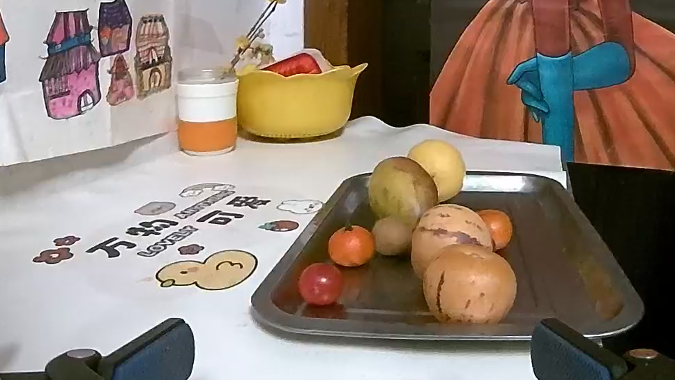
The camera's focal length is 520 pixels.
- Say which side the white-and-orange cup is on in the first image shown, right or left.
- left
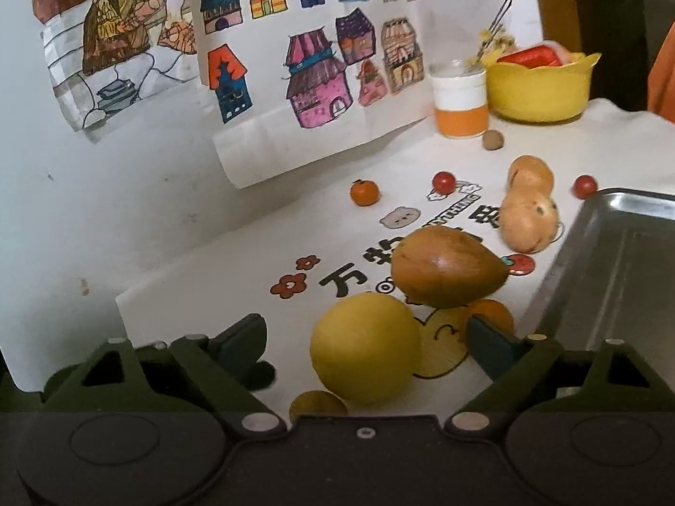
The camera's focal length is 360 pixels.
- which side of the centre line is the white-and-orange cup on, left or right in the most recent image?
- right
